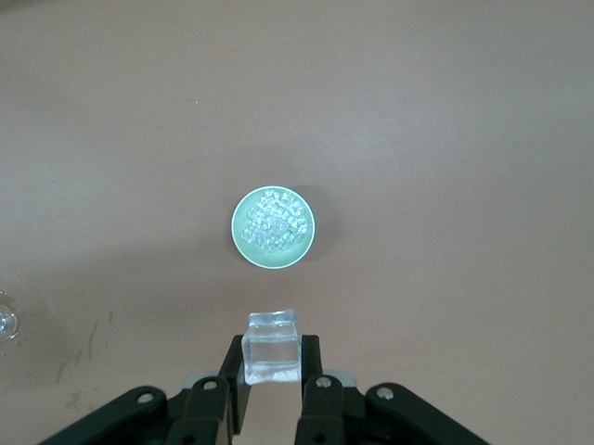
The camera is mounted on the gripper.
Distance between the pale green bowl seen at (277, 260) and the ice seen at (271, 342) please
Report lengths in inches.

roughly 18.2 inches

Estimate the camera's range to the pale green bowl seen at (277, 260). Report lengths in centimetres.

roughly 59.9 centimetres

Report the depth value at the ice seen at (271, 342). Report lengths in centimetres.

roughly 13.9 centimetres

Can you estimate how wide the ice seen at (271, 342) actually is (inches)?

roughly 0.9 inches

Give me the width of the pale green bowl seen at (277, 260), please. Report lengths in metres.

roughly 0.135 metres

